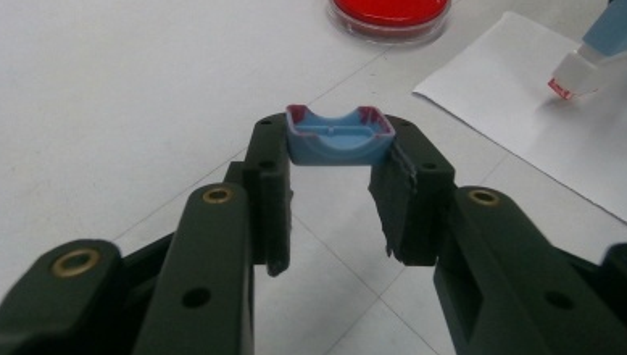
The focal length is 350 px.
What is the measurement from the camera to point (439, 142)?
0.578 feet

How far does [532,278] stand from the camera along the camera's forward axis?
0.058 metres

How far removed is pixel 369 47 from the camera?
0.217 m

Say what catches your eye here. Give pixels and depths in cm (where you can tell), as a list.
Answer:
- small blue cap (337,134)
- white paper sheet (555,136): 17.9 cm

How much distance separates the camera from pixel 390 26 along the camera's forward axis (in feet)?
0.686

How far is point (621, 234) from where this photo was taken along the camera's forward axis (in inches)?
5.91

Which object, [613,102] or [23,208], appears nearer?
[23,208]

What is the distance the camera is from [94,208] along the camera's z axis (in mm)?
154

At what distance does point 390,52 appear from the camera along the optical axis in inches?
8.45

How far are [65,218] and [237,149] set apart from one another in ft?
0.268

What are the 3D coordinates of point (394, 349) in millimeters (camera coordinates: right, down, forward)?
(29, 61, 125)

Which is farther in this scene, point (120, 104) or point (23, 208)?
point (120, 104)

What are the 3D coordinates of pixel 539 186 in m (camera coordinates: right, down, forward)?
(0.105, 0.004, 0.163)

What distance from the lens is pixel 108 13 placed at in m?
0.235

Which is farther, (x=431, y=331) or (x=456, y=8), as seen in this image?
(x=456, y=8)

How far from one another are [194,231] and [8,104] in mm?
195

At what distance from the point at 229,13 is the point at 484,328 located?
238 millimetres

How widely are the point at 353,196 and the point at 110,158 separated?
0.392ft
